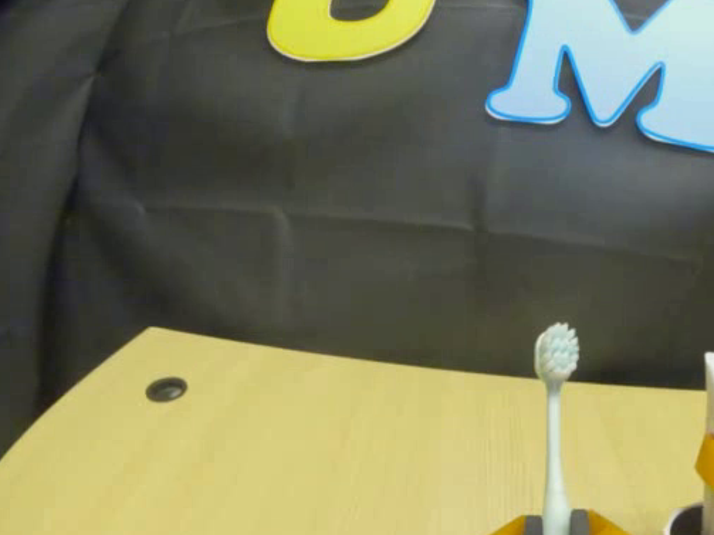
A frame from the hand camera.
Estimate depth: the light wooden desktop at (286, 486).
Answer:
42.0cm.
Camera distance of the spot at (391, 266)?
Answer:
78.3cm.
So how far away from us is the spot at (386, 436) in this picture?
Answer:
50.3cm.
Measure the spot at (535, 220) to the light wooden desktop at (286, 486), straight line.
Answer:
55.9cm.
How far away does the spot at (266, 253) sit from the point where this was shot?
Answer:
85.5cm.
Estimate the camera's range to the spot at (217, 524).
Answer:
36.2cm.
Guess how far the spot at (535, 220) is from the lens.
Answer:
67.7cm.
